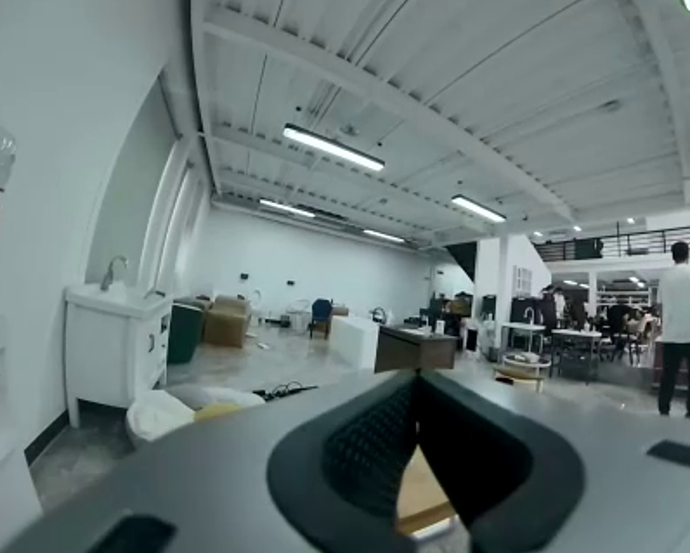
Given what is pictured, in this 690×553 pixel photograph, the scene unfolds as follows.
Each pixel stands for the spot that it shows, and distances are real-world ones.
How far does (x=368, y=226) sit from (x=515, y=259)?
3134mm

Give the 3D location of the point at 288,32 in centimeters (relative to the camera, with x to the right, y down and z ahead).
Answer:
(-54.9, -181.3, 153.0)

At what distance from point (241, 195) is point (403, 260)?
382.9cm

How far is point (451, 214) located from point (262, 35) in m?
3.95

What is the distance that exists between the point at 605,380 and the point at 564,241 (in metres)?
3.21

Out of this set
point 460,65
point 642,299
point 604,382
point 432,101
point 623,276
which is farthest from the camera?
point 623,276

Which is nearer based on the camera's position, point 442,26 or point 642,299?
point 442,26

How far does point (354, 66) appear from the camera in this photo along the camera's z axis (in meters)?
1.73

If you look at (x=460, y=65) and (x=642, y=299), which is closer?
(x=460, y=65)

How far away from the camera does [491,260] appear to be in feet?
15.24

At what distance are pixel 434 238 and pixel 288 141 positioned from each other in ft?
11.30

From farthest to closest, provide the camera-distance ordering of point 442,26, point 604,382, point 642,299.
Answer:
point 642,299, point 604,382, point 442,26

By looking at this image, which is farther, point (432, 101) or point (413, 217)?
point (413, 217)

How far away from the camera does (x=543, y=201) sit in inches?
112.52

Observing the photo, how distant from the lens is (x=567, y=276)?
4.39 metres

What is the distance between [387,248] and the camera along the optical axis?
586.2 cm

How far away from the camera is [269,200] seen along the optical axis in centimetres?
526.9

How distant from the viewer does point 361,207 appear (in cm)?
529.1

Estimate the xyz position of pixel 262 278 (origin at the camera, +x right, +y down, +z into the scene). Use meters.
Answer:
(-1.714, 0.051, 5.559)

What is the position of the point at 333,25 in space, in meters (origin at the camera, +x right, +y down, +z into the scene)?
(-0.195, -1.767, 1.402)

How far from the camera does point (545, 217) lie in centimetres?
359.5

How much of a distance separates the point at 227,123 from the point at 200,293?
3.52 m

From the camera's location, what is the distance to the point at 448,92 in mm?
1771
